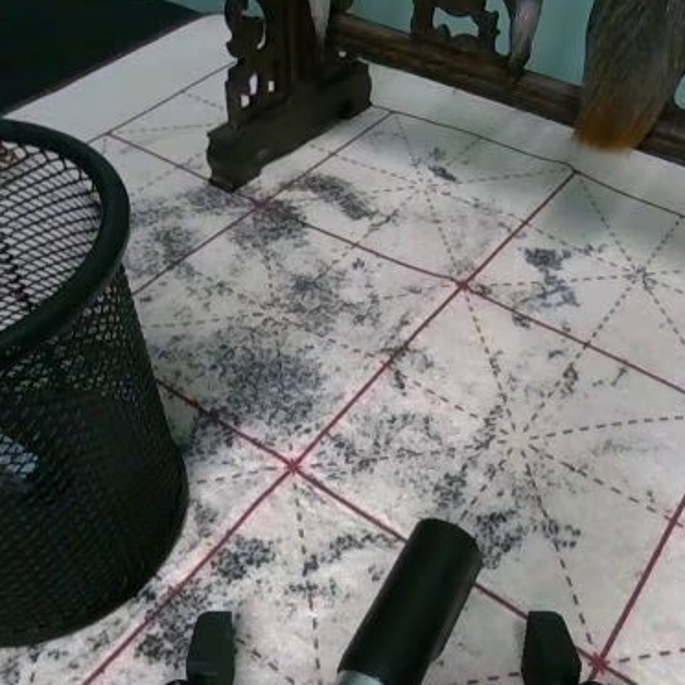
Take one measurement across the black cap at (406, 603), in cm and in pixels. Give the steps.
Real size: about 1.9 cm
Edge pixels: (382, 589), (451, 628)
Size in pixels = sqrt((451 - 382)^2 + (628 - 589)^2) = 79 px
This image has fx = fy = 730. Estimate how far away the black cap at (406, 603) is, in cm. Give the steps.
Depth = focal length * real size / size in pixels = 730 * 1.9 / 79 = 17.6 cm
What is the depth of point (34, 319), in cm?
12.1
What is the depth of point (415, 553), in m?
0.18
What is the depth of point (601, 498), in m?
0.21
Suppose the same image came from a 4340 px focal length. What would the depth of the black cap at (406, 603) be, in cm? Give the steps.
Depth = focal length * real size / size in pixels = 4340 * 1.9 / 79 = 104.4 cm
